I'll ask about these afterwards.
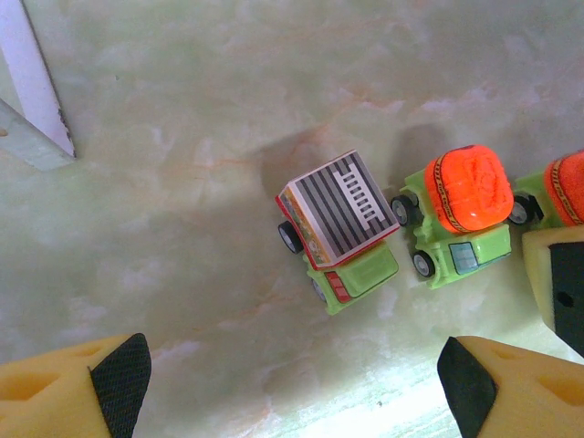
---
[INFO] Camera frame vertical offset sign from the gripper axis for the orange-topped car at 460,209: Up
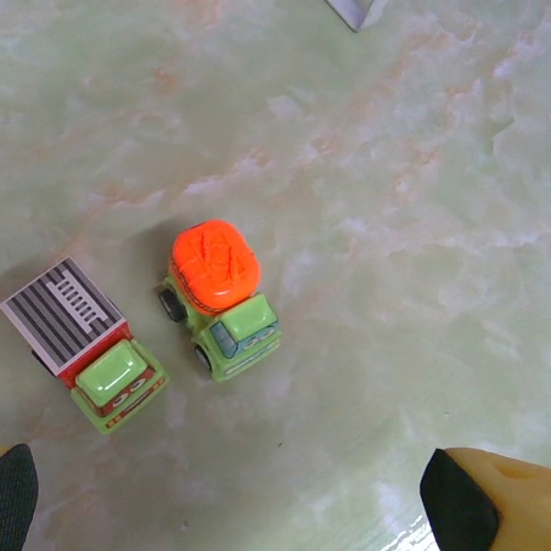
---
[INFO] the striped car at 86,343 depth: 141 mm
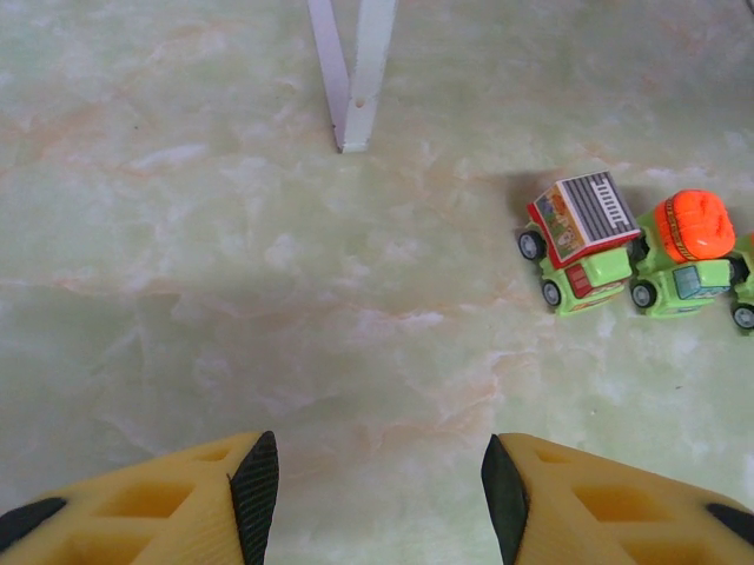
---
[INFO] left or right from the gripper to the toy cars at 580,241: Right
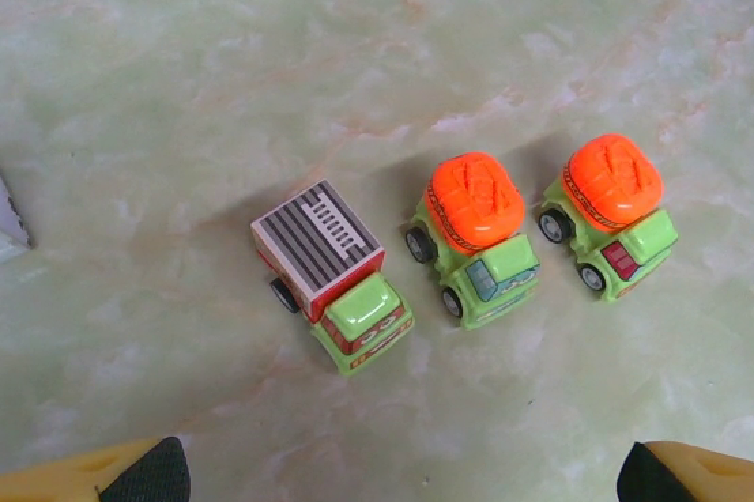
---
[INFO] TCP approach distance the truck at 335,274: 58 mm
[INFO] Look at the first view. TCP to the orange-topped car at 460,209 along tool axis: 39 mm
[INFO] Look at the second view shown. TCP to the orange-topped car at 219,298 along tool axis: 65 mm
